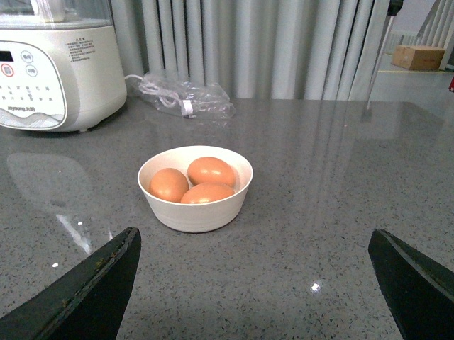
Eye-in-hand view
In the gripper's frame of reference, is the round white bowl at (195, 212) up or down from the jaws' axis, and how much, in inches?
Down: 3.5 in
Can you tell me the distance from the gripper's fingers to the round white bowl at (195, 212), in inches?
Approximately 6.3 in
